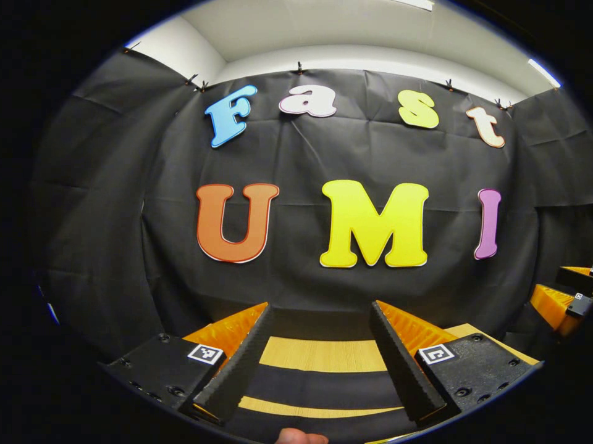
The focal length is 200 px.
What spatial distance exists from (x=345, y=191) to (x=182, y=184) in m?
0.465

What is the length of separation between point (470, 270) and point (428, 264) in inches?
7.72

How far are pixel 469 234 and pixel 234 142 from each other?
0.781 metres

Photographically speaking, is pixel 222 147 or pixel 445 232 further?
pixel 222 147

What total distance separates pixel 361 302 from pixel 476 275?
43.9 centimetres

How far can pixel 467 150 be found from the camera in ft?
1.444

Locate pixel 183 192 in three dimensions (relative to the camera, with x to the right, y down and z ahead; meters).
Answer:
(-0.334, -0.098, 0.504)

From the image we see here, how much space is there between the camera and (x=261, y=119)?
0.523m

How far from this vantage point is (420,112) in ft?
1.540

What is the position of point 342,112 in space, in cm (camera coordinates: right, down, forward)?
(12.5, -37.9, 50.1)

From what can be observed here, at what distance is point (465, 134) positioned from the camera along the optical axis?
43.9cm

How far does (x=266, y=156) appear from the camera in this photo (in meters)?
0.519

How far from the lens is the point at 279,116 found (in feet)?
1.703

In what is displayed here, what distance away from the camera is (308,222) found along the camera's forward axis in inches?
19.53

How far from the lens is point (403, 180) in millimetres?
470

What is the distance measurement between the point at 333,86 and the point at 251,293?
77.6cm

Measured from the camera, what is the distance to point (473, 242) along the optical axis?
16.82 inches

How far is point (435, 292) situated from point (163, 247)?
0.792 m

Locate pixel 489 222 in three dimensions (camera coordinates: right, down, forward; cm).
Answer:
(61.5, -0.3, 40.9)

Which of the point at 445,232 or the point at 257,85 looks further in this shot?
the point at 257,85
